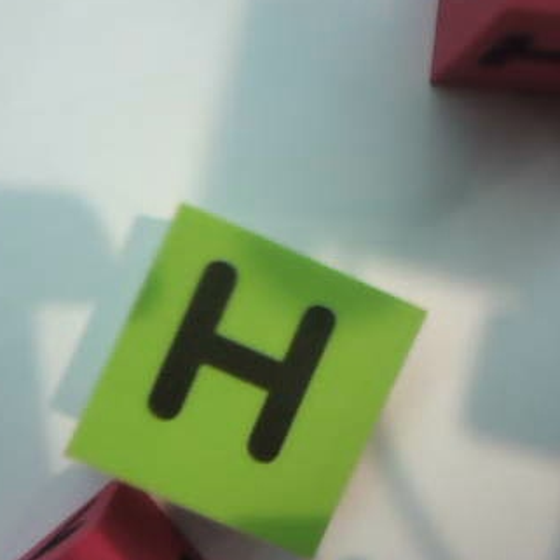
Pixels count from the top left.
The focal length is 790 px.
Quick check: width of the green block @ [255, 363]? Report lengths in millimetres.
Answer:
49 millimetres.
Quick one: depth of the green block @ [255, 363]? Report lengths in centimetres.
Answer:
14.4 centimetres.
